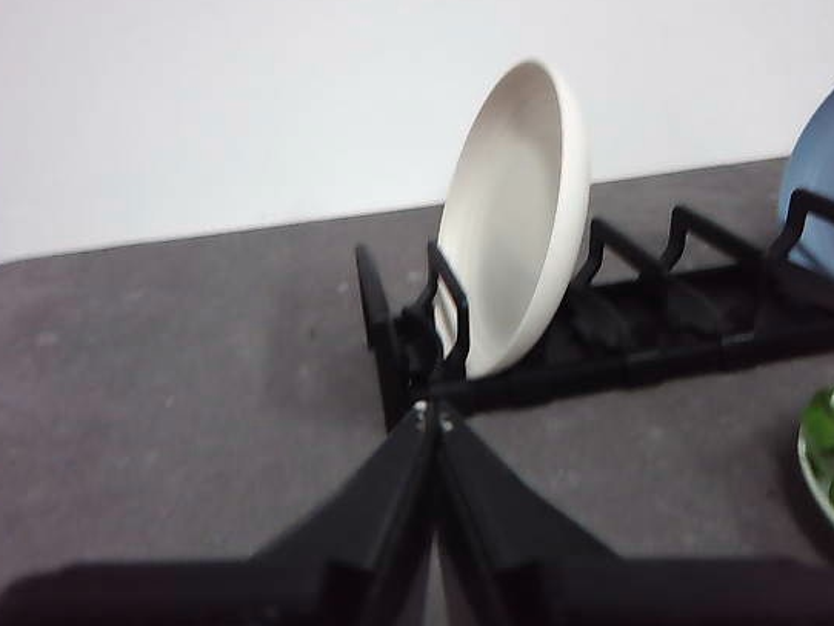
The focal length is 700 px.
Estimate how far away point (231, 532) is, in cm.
34.7
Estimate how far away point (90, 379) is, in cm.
49.3
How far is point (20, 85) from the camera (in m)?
0.669
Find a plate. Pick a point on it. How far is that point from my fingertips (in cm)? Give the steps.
Where the fingertips would meet: at (438, 453), depth ≈ 12.3 cm
Plate: at (511, 223), depth ≈ 44.5 cm
Forward = object depth − fingertip depth = 44.5 − 12.3 = 32.2 cm
Right of the fingertips ≈ 4.9 cm
Down from the fingertips ≈ -6.9 cm
Distance = √(forward² + right² + down²) = √(32.2² + 4.9² + (-6.9)²) = 33.3 cm
